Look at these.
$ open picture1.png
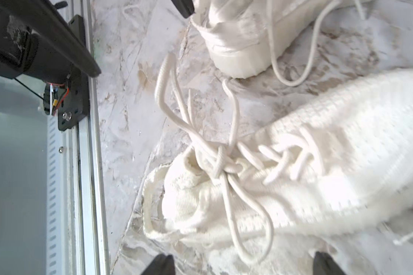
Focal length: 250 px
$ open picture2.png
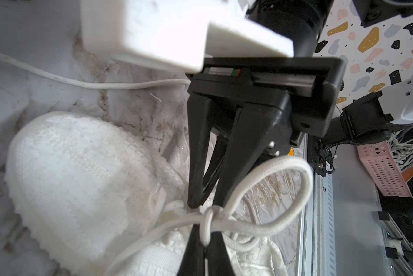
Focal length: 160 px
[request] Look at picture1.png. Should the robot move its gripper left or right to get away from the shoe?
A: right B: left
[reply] B
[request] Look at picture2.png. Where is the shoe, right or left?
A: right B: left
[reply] B
